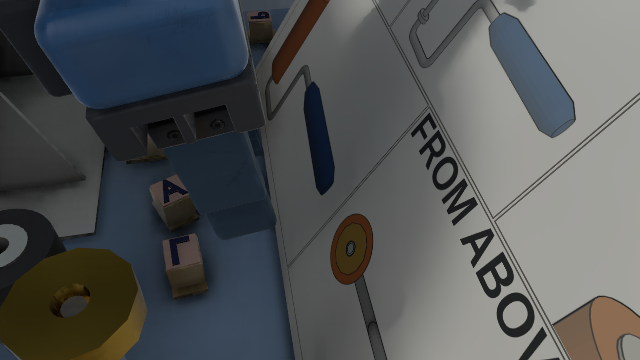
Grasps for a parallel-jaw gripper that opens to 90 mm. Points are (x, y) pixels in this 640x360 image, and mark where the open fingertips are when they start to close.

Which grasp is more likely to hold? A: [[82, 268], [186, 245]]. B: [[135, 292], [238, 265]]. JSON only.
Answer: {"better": "B", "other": "finger_hits_object"}

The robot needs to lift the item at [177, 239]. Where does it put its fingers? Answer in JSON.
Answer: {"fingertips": [[150, 281], [222, 264]]}

